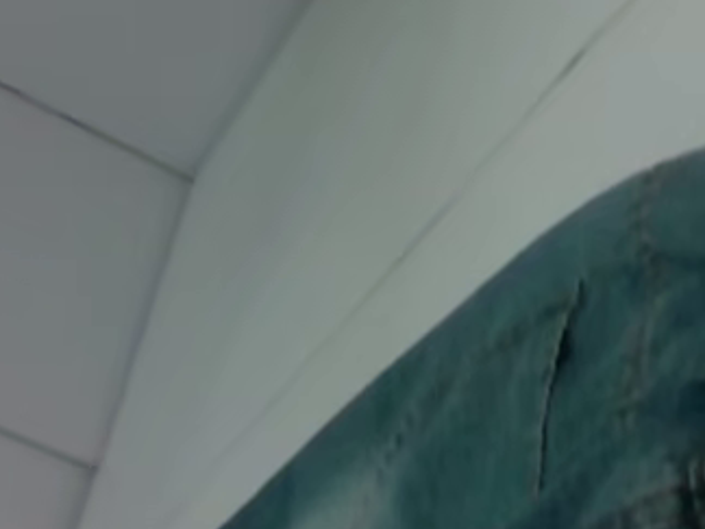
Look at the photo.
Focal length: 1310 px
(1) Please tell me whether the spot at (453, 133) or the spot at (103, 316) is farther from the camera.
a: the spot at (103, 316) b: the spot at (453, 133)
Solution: a
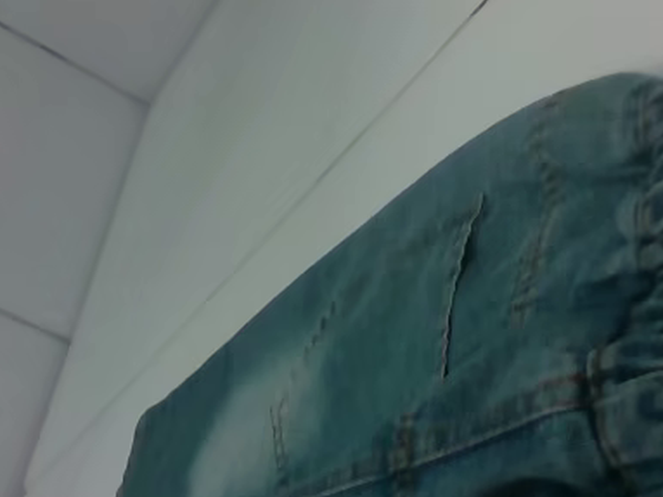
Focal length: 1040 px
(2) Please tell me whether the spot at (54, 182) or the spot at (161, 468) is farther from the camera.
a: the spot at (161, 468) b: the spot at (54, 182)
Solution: b
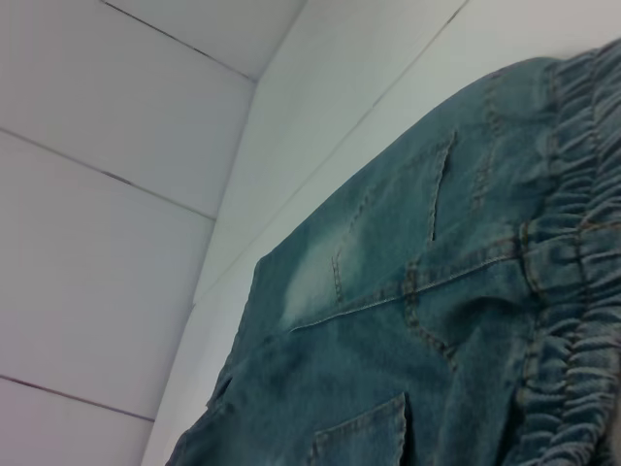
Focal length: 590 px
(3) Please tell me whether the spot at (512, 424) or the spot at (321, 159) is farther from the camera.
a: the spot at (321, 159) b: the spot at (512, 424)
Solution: a
